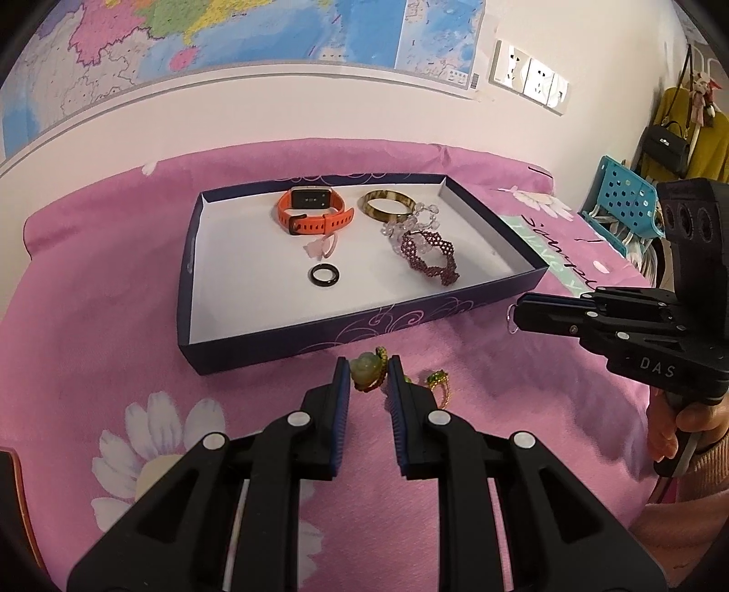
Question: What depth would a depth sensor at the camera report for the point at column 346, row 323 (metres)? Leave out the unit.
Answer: 0.158

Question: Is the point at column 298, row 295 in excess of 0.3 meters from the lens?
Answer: nope

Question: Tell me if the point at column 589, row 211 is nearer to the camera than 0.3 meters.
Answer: nope

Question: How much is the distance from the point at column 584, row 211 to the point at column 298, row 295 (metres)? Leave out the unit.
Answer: 0.990

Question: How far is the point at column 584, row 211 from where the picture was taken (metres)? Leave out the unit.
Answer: 0.714

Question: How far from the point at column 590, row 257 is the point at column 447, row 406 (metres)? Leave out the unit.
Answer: 0.363

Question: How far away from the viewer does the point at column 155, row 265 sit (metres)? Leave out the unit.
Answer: 0.198

